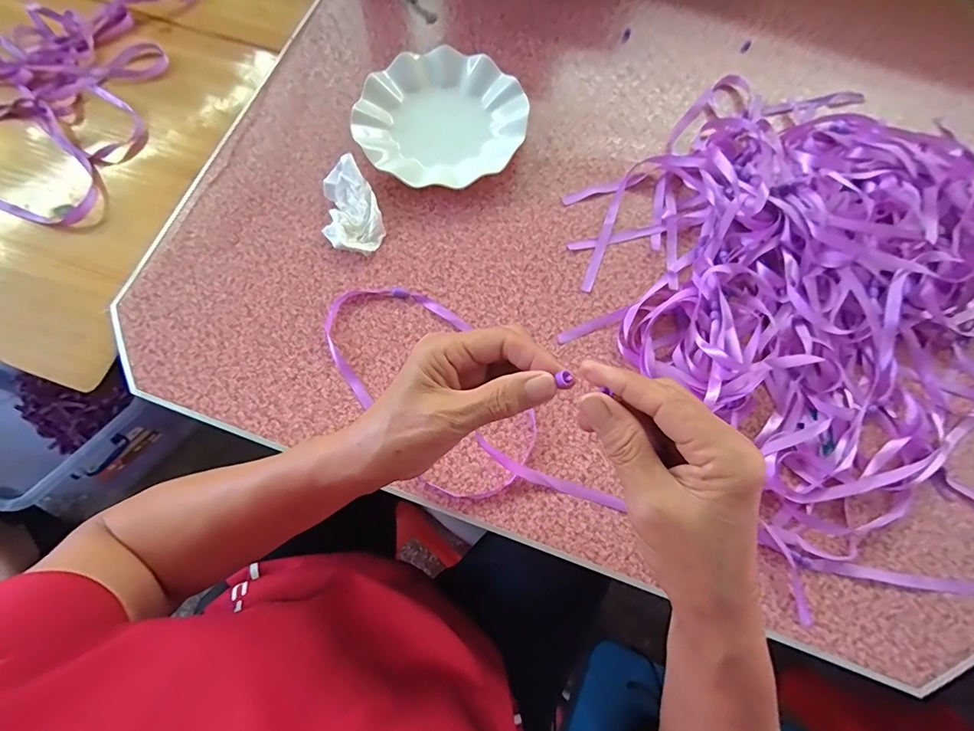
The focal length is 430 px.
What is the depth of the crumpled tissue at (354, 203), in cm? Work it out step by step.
Edge pixels: (351, 154), (350, 251)
True span: about 10.2 cm
Span in pixels = sqrt((351 - 350)^2 + (251 - 154)^2) = 97 px
Distance = focal length * true span / span in pixels = 430 * 10.2 / 97 = 45.2 cm
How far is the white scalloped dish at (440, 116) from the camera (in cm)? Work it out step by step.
Edge pixels: (350, 116), (528, 116)
True span: about 20.1 cm
Span in pixels = 528 - 350 = 178 px
Distance = focal length * true span / span in pixels = 430 * 20.1 / 178 = 48.6 cm
